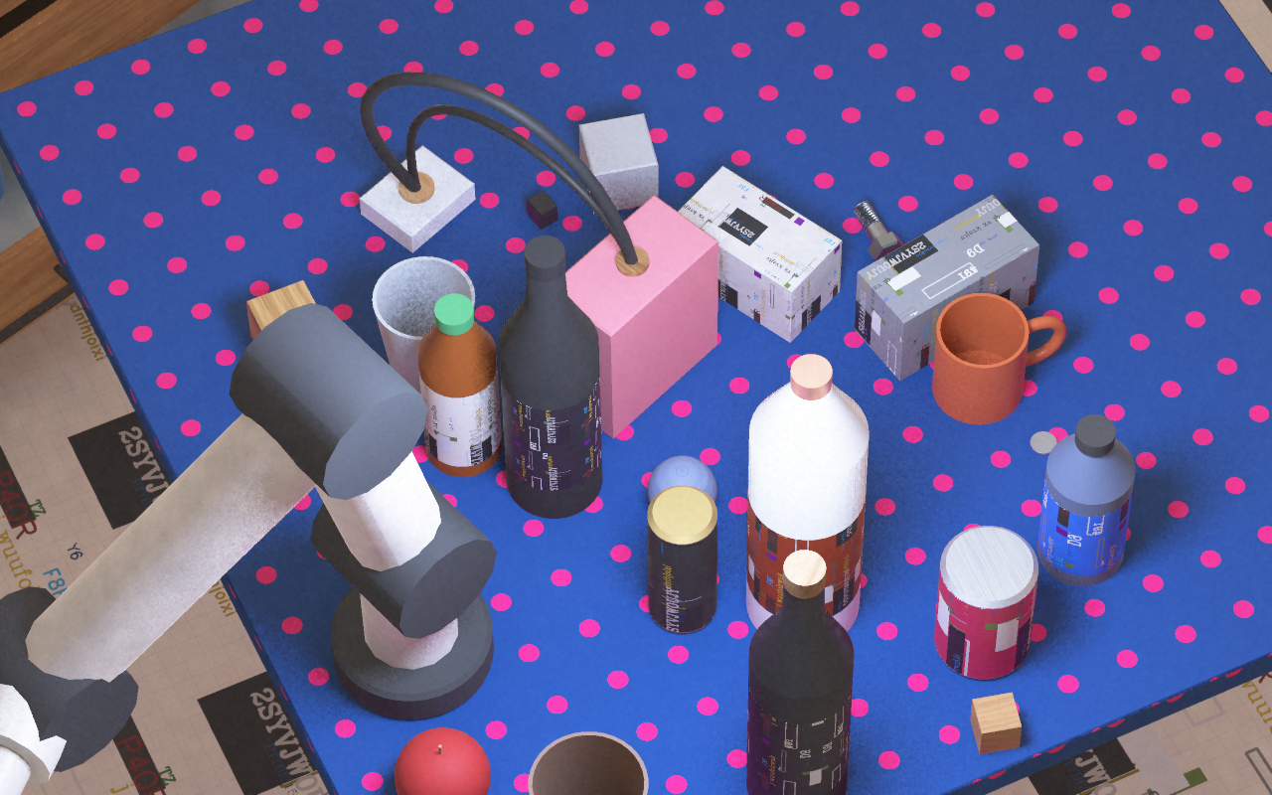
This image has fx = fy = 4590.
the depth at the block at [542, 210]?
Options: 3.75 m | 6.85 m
3.75 m
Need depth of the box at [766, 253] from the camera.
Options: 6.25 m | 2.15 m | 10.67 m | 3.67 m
3.67 m
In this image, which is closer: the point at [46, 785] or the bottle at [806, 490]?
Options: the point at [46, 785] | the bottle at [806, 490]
the bottle at [806, 490]
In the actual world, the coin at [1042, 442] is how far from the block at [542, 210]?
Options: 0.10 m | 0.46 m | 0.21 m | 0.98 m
0.46 m
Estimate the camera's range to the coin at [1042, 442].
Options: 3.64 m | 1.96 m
3.64 m
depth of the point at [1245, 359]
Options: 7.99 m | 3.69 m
3.69 m
